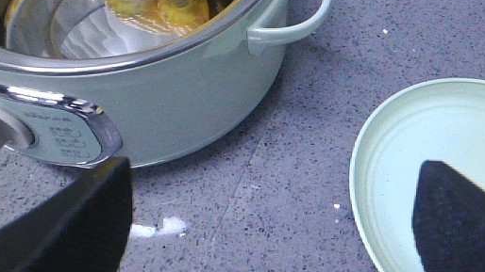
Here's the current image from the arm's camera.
The cream plate located at (458, 121) is located 291 mm from the end effector's fingertips.
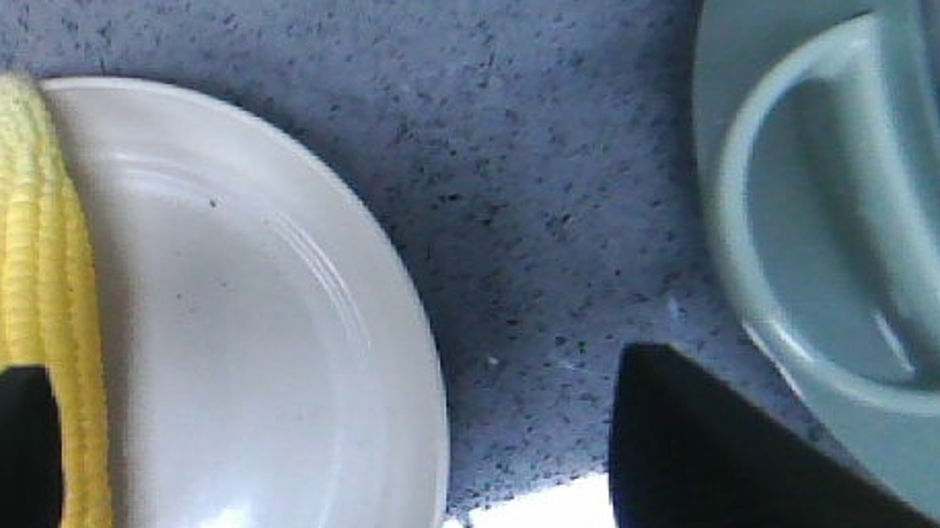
The white plate located at (282, 455) is located 176 mm from the end effector's fingertips.
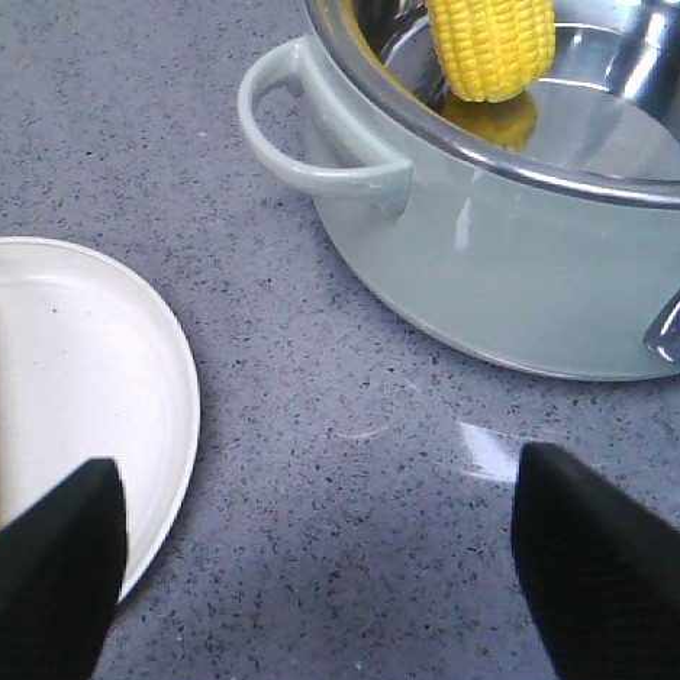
The pot located at (603, 232) is located 138 mm from the end effector's fingertips.
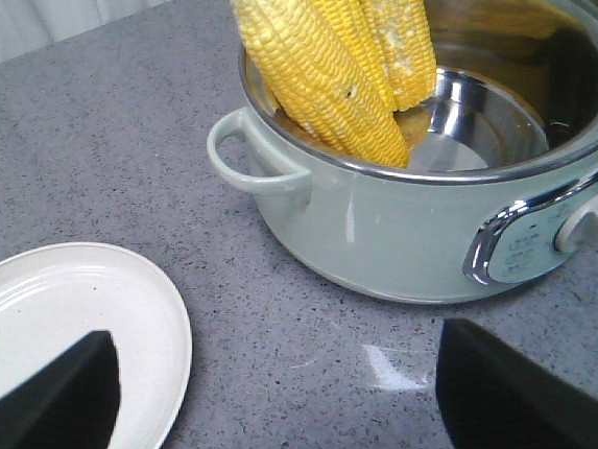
The pot located at (505, 190) is located 182 mm from the end effector's fingertips.
